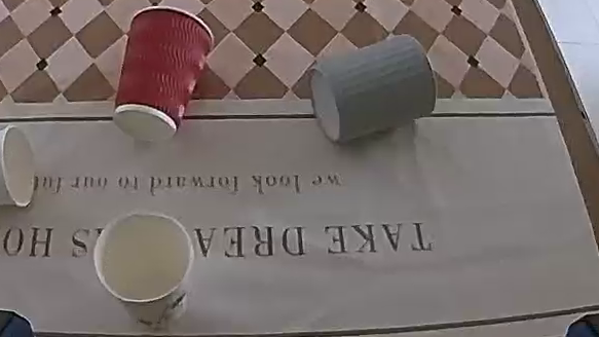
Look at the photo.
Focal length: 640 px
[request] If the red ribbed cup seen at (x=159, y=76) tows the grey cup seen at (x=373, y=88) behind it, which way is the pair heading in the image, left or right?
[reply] left
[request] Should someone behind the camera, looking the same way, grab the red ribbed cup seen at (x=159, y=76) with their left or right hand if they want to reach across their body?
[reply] right
